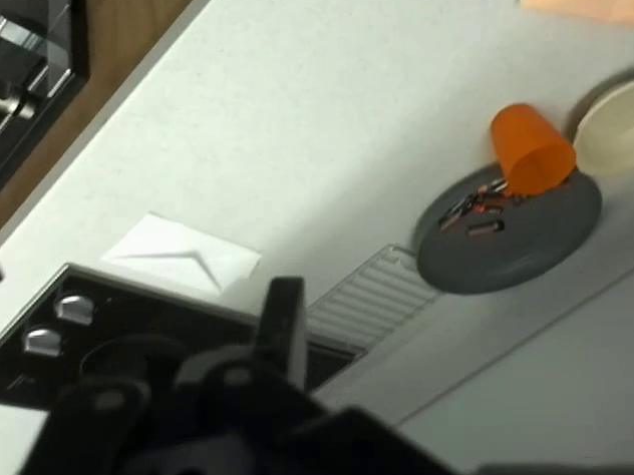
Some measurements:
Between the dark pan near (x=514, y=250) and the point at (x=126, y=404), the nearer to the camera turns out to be the point at (x=126, y=404).
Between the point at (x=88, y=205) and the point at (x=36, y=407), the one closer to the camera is the point at (x=88, y=205).
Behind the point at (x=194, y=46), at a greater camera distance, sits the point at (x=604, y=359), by 20.1 centimeters.
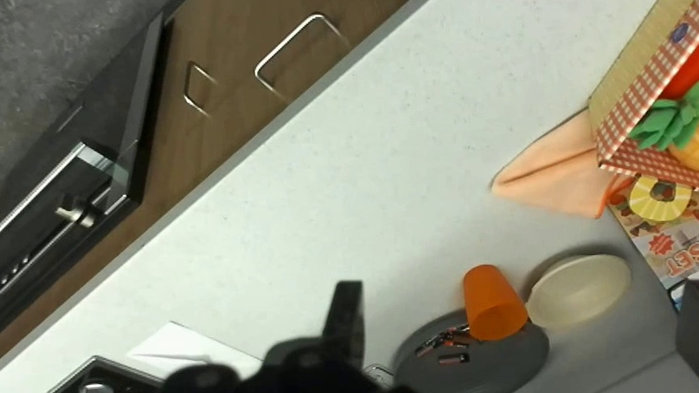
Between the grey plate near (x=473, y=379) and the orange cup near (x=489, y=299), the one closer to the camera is the orange cup.
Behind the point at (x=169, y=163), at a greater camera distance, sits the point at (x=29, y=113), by 74.0 centimeters.
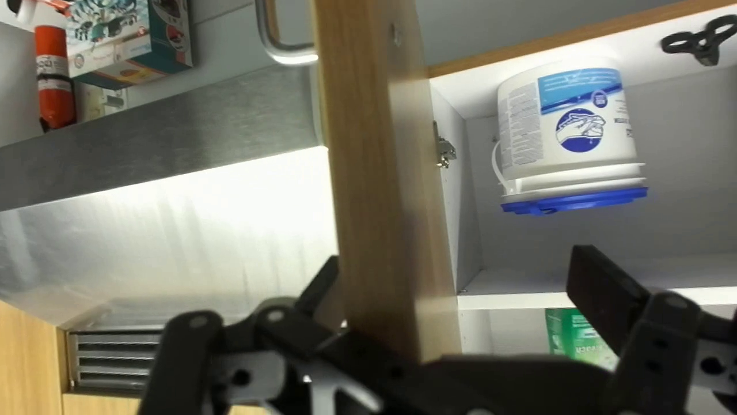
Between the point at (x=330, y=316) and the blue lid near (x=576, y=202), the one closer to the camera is the point at (x=330, y=316).
